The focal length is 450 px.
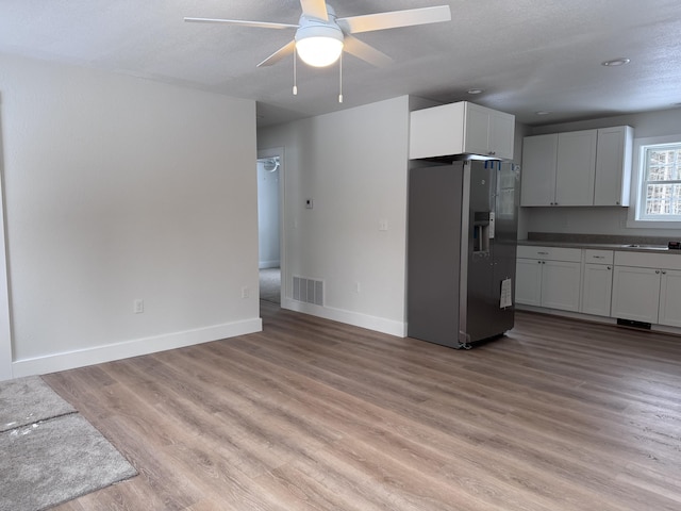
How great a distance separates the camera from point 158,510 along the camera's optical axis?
6.37ft

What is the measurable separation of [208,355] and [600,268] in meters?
4.45

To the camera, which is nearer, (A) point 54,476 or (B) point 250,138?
(A) point 54,476

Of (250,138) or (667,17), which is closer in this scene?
(667,17)

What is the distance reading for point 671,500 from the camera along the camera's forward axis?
6.65ft

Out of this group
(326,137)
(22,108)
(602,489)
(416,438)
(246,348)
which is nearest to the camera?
(602,489)

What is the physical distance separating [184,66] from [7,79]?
126 centimetres

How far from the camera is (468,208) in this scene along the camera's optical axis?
4.10 m

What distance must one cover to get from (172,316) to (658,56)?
4528 millimetres

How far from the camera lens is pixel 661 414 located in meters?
2.91

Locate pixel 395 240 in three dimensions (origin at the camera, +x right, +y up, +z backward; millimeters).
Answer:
(576, 162, -4719)

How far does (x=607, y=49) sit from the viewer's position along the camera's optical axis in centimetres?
313

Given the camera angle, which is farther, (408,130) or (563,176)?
(563,176)

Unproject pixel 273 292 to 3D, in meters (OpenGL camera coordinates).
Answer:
(-1.07, -0.59, -7.19)

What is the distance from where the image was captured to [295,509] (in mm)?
1958

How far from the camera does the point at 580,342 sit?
4.54 metres

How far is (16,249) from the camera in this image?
11.2ft

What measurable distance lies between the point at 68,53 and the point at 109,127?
0.64 m

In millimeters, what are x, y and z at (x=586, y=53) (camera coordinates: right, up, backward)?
(1769, 1448, -3225)

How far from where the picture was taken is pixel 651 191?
5430mm

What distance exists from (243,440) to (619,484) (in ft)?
6.34

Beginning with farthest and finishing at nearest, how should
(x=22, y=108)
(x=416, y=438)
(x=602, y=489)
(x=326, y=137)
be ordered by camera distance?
(x=326, y=137), (x=22, y=108), (x=416, y=438), (x=602, y=489)

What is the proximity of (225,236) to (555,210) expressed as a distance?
176 inches
